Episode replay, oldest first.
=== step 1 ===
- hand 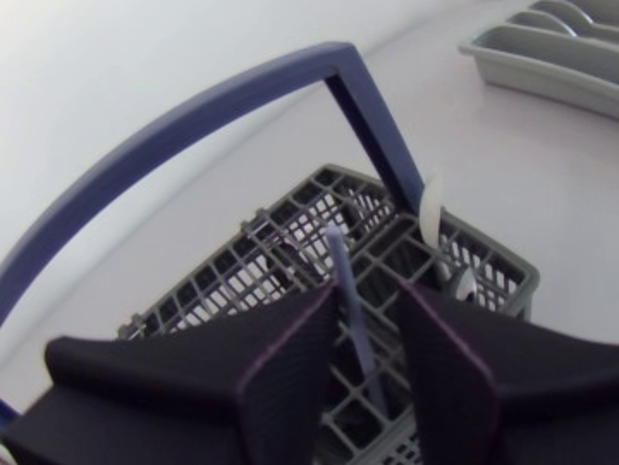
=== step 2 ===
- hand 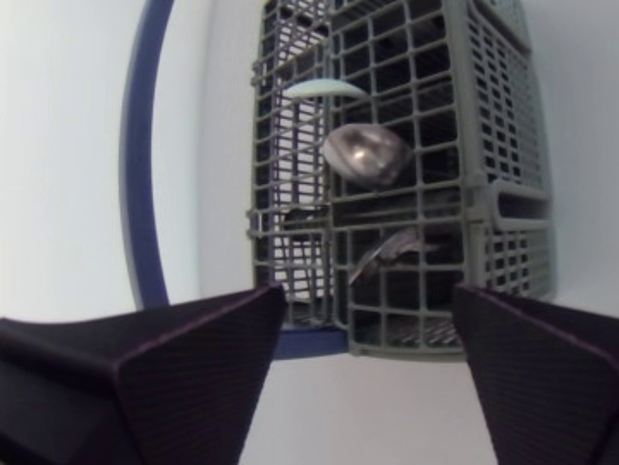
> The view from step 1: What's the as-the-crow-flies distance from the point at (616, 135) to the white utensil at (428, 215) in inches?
That's roughly 11.7 in.
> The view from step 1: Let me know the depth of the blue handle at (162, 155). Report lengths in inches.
The camera is 4.2 in from the blue handle at (162, 155).
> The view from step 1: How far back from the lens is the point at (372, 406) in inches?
4.9 in or so.
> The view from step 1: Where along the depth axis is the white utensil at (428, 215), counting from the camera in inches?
Roughly 5.9 in from the viewpoint.
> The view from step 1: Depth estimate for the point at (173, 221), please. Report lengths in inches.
It's 20.5 in away.
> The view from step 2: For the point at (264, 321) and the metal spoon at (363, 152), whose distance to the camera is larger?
I'd go with the metal spoon at (363, 152).
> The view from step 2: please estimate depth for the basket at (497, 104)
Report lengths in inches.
It's 6.2 in away.
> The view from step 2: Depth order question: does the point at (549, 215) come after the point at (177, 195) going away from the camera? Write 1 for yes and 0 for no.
0
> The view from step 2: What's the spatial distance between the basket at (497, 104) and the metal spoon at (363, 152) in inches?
About 2.8 in, straight-line.
